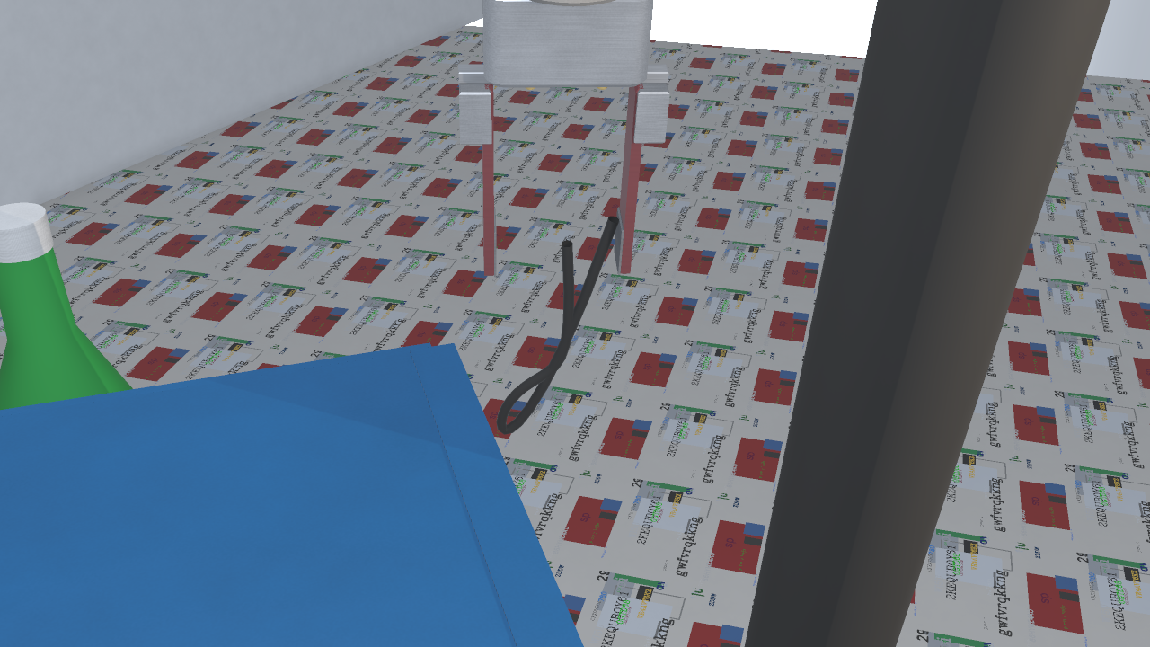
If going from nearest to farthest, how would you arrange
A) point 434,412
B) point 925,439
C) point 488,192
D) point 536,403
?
point 925,439 → point 434,412 → point 488,192 → point 536,403

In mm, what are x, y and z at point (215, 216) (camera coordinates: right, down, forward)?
(-1045, -312, 3449)

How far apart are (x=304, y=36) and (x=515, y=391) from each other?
151.58 inches

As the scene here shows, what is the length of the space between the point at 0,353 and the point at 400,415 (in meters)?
2.743

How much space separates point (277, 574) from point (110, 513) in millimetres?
58

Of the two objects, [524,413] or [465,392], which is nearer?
[465,392]

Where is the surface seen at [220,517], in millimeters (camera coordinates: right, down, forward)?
(-100, 55, 336)

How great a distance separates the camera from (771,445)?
97.68 inches

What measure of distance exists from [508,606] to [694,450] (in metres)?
2.185

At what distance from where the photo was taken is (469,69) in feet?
1.855

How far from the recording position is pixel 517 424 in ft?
2.365

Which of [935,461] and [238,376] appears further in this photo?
[238,376]

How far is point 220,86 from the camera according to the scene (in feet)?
13.132

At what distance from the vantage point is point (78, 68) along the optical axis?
138.19 inches

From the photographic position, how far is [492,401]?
2.623 metres

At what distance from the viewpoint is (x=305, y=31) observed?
4.281 meters

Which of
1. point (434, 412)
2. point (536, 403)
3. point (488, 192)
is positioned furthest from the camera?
point (536, 403)

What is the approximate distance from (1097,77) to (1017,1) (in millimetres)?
4763

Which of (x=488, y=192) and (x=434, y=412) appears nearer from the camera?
(x=434, y=412)

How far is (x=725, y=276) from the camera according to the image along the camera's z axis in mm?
3127

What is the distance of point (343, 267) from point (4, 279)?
264.3 centimetres

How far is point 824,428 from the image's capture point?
0.303 m

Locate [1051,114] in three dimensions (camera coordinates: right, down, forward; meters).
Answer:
(0.097, -0.042, 0.241)
